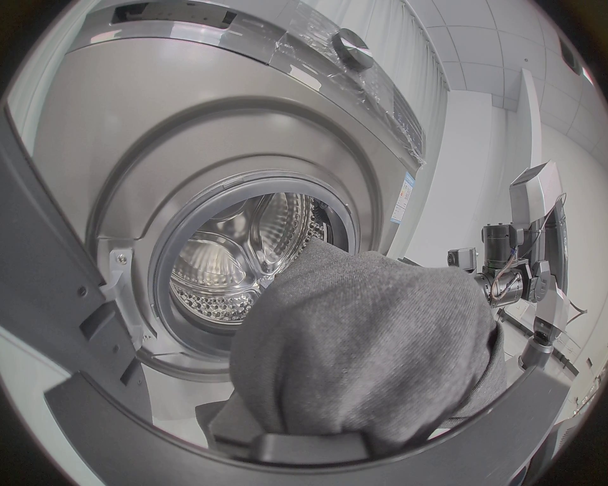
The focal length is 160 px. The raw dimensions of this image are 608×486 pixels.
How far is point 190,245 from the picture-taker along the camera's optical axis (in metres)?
0.40

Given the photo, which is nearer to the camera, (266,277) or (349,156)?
(349,156)

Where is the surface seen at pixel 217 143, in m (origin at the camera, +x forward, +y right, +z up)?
(0.119, -0.075, 0.085)

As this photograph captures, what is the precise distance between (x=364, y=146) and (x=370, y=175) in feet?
0.15

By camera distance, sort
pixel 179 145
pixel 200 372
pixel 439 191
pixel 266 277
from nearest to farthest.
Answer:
pixel 179 145
pixel 200 372
pixel 266 277
pixel 439 191

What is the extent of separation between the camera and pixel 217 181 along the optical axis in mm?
133

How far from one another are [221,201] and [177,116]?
0.268ft

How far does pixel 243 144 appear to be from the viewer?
5.19 inches

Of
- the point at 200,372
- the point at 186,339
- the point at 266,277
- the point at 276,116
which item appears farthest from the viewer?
the point at 266,277

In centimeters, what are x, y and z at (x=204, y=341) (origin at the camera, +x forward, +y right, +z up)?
(21.0, -15.5, -15.5)

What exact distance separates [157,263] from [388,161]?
33.9 centimetres

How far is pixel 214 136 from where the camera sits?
114 mm

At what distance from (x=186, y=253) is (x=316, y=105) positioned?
0.46 m

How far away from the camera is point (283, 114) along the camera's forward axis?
13.4 centimetres

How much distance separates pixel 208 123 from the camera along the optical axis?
10.6 cm

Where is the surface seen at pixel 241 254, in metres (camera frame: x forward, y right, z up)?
(0.489, -0.192, -0.037)

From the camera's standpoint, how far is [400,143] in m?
0.23

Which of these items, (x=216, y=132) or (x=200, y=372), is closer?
(x=216, y=132)

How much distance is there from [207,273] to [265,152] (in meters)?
0.44

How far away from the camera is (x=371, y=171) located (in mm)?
231

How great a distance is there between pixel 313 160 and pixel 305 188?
35mm

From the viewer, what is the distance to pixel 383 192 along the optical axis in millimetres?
269

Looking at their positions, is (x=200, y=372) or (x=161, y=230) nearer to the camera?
(x=161, y=230)
